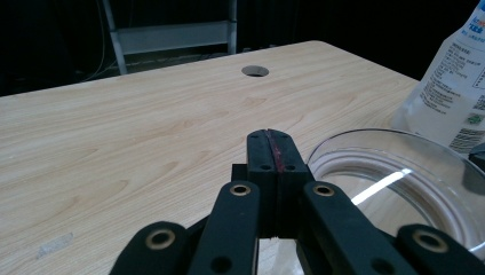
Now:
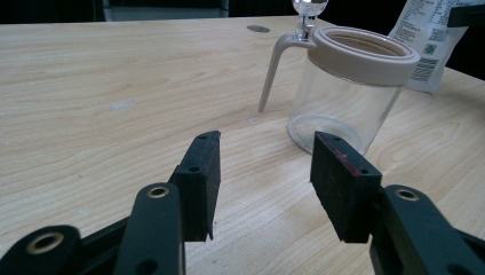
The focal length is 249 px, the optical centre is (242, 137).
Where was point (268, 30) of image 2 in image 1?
[266, 72]
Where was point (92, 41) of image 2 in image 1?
[53, 119]
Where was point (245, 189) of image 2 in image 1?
out of view
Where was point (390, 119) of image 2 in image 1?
hidden
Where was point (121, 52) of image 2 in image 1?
[83, 135]
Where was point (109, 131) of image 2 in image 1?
out of view
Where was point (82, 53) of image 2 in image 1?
[36, 143]
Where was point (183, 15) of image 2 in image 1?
[191, 30]
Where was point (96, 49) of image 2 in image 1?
[54, 134]
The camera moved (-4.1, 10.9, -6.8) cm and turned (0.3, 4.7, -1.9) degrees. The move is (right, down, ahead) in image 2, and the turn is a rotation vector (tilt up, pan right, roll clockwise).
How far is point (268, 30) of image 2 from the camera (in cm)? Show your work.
In image 1: (266, 72)
Lens distortion: small
Corrected for the turn = (266, 72) rotated by (-0.3, -4.7, 1.9) degrees = (248, 74)
Shift in y = 74 − 30 = 44 px
Pixels from centre = 74 − 137 = -63 px
Depth = (focal length × move down − pixels from centre × move ahead) / shift = (249 × 10.9 − (-63) × (-6.8)) / 44 = (2714.1 − 428.4) / 44 = 2285.7 / 44 = 51.9 cm
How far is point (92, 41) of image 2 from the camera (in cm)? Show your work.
In image 1: (53, 119)
Lens distortion: small
Corrected for the turn = (53, 119) rotated by (-0.3, -4.7, 1.9) degrees = (19, 112)
Shift in x = 19 − 92 = -73 px
Pixels from centre = 19 − 242 = -223 px
Depth = (focal length × move right − pixels from centre × move ahead) / shift = (249 × (-4.1) − (-223) × (-6.8)) / (-73) = (-1020.9 − 1516.4) / (-73) = -2537.3 / (-73) = 34.8 cm
